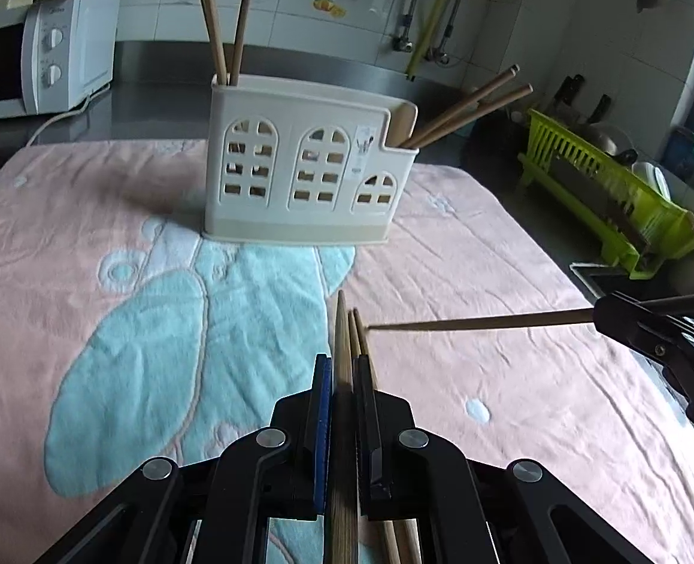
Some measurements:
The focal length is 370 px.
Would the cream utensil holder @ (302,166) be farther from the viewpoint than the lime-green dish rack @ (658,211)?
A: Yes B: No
B
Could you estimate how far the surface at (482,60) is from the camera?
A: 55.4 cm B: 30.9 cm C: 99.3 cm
C
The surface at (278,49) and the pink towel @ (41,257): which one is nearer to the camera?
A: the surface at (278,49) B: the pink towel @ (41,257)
B
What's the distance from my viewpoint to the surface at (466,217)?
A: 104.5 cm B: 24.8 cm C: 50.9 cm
C
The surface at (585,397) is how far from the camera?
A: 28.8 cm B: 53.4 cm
A
